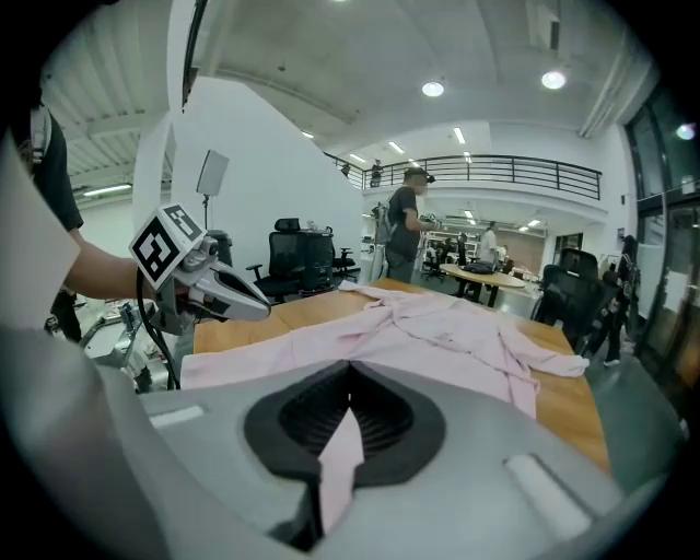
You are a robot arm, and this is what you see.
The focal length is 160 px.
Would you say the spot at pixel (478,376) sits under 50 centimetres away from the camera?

yes

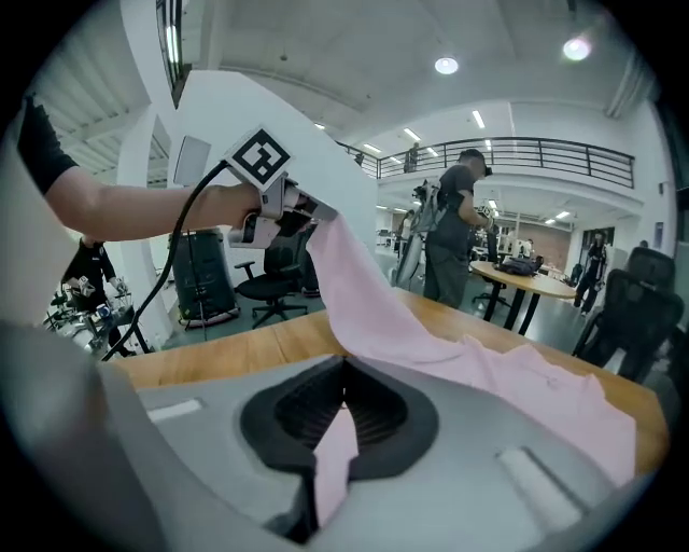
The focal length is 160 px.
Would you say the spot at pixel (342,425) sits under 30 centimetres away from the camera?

yes

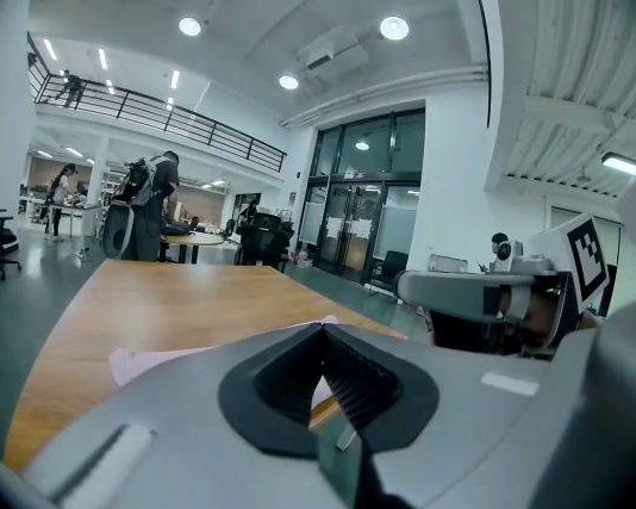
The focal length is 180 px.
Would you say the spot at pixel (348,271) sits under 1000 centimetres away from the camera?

yes

